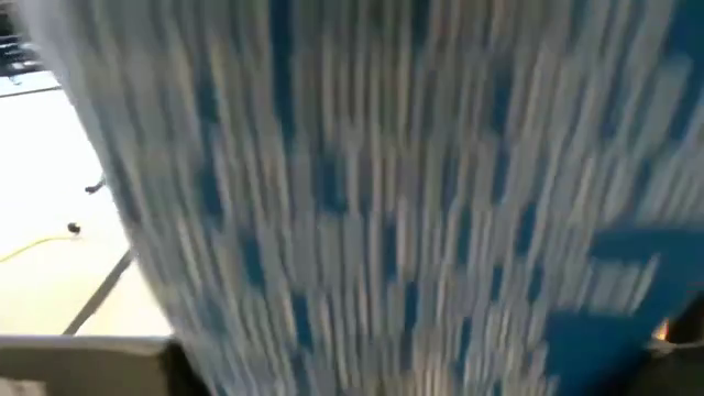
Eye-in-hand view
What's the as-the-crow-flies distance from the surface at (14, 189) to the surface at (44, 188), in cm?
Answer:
Approximately 23.2cm.
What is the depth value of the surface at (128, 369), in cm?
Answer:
Approximately 3.7cm.
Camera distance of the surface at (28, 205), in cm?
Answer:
Approximately 217.1cm.
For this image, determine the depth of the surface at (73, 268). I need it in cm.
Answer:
Approximately 171.2cm.
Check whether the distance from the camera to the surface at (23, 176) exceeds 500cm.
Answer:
No.
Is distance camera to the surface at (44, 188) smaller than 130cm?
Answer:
No.
